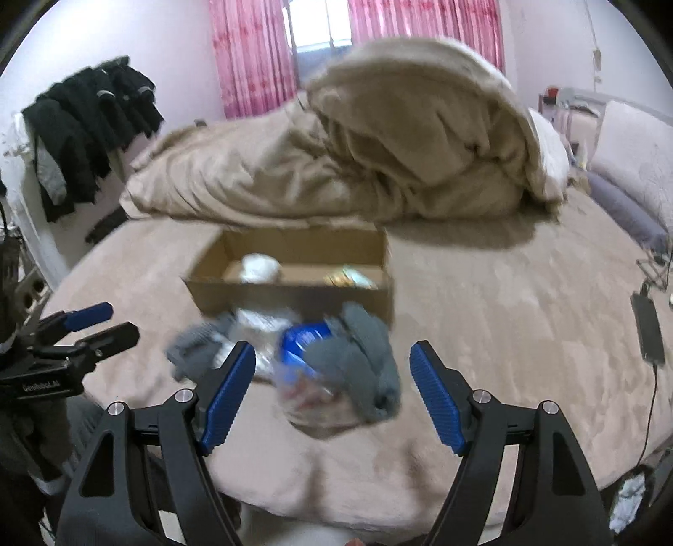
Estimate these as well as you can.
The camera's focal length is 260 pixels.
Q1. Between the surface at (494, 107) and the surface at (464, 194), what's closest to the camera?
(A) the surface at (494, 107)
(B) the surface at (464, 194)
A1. A

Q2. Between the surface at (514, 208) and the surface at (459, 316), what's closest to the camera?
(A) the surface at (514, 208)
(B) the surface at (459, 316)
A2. B

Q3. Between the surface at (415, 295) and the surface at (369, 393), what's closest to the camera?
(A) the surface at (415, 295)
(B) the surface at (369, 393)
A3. B

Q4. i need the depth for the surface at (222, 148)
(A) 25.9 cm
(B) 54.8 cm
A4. B

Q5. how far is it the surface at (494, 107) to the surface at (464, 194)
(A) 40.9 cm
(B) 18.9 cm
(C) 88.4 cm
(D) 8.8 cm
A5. B

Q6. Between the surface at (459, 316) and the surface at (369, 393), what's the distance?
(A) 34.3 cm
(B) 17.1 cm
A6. B

